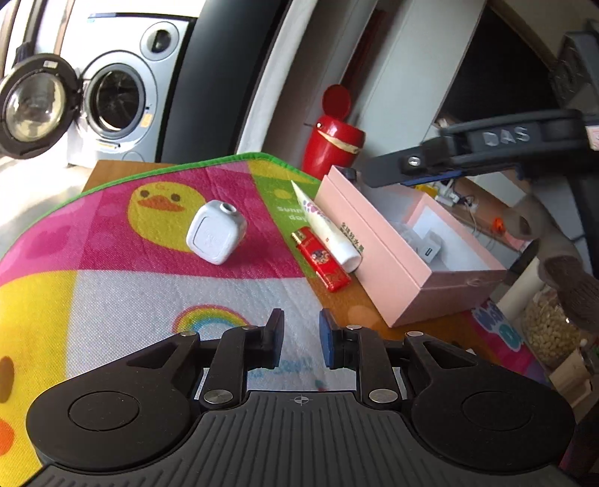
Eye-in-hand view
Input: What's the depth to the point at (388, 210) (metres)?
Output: 0.425 metres
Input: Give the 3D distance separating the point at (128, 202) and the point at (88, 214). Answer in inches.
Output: 1.8 inches
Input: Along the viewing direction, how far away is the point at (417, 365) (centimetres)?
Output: 7.8 centimetres
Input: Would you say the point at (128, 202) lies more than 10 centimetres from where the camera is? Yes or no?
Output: yes
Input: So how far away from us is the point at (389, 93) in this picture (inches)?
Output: 56.8 inches
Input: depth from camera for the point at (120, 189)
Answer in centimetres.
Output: 24.8 centimetres
